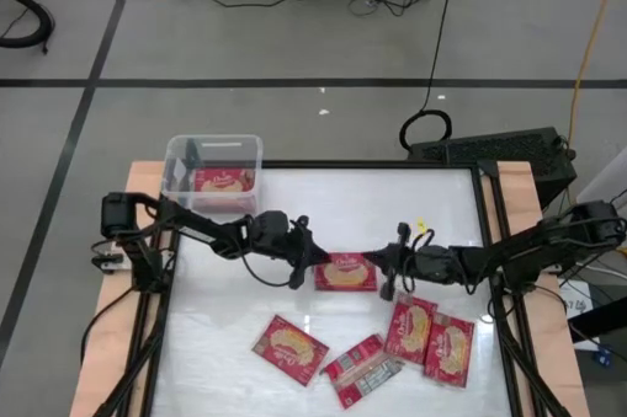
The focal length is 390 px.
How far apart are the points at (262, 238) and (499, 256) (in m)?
0.488
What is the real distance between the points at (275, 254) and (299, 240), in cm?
7.9
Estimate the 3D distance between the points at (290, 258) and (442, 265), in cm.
35.4
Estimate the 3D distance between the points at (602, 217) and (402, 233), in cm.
37.8
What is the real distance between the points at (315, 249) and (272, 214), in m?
0.167
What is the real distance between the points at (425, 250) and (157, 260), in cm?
60.4
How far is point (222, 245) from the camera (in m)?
0.847
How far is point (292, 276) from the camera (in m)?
0.902
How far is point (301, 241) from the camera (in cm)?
87.5
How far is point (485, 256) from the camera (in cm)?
79.8
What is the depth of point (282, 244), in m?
0.915
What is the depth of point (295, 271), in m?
0.903
